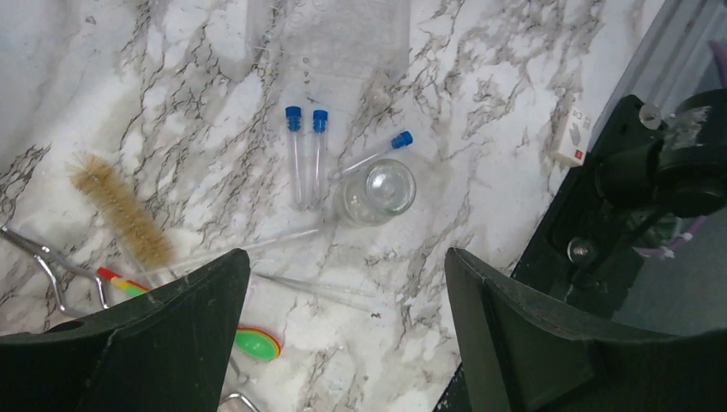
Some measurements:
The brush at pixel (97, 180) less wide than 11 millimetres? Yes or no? No
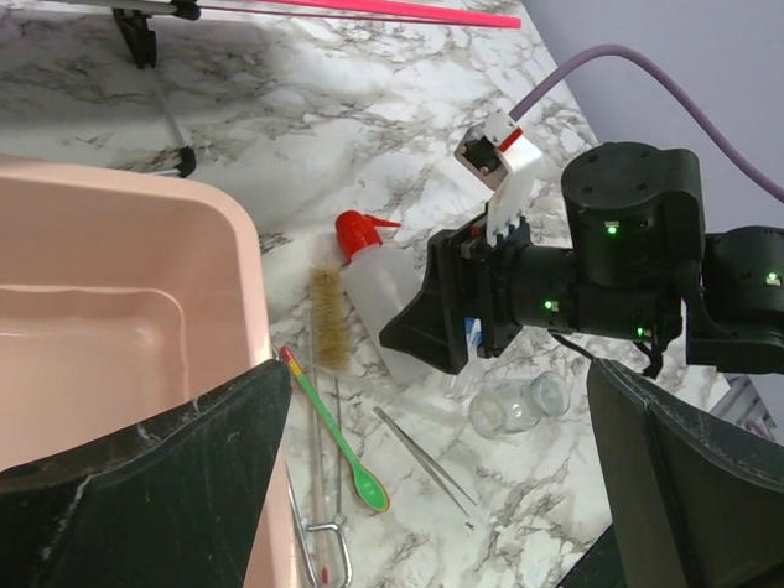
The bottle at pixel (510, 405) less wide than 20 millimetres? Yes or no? No
